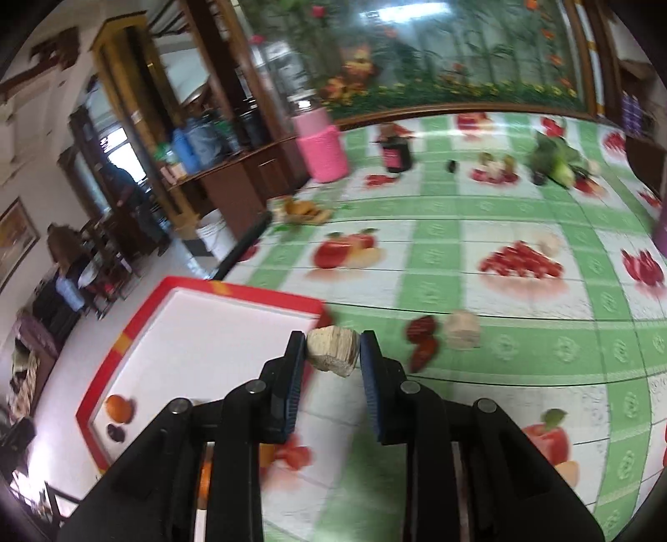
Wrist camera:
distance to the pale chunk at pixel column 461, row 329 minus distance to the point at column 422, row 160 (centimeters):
-28.2
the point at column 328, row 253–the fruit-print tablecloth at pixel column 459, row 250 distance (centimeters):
15.1
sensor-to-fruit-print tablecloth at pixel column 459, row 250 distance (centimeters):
24.2
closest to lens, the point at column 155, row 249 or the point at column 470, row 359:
point at column 470, row 359
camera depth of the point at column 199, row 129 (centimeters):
121.0
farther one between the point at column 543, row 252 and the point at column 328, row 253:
point at column 328, row 253
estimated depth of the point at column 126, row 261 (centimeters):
248.8
